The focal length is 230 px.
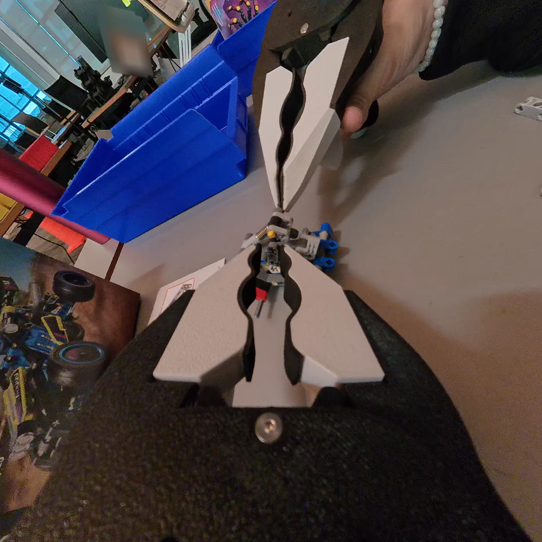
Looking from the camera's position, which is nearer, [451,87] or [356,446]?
[356,446]

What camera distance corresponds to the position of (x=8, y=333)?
0.587 feet

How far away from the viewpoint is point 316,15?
14.2 centimetres

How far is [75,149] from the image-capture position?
4565mm

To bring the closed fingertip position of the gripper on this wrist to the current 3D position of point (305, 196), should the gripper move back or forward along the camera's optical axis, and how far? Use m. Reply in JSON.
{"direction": "forward", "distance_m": 0.089}

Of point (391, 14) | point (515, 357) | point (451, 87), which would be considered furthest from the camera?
point (451, 87)

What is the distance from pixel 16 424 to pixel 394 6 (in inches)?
15.31

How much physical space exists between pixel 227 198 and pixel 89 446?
301 mm

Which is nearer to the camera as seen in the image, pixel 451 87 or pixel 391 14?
pixel 391 14

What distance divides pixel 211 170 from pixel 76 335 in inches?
9.22

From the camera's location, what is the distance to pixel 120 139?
445 millimetres

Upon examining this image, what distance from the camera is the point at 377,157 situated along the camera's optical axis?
21.7 cm

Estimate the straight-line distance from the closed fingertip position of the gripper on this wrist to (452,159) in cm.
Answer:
16.2

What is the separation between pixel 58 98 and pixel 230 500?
3.924 m

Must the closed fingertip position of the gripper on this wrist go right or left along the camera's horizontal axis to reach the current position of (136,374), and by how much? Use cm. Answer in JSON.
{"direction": "left", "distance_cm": 3.8}

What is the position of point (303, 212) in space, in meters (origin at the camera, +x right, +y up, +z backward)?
(0.033, 0.059, -0.231)

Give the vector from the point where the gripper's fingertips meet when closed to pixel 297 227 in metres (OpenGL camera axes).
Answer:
(0.026, 0.029, -0.074)

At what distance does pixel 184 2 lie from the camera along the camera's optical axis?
786 mm

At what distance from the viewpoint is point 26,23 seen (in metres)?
4.268

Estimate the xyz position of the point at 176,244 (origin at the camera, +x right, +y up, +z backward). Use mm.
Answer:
(-134, 37, -322)

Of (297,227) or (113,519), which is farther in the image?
(297,227)

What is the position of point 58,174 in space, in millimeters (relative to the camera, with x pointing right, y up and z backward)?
(-1457, 660, -1557)

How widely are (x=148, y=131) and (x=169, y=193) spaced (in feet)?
0.687

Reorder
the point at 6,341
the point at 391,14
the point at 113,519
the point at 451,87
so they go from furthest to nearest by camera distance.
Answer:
the point at 451,87 > the point at 6,341 > the point at 391,14 > the point at 113,519

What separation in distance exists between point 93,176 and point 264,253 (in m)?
0.426

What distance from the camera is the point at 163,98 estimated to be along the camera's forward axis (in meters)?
0.393

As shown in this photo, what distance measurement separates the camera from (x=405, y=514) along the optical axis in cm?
3.9
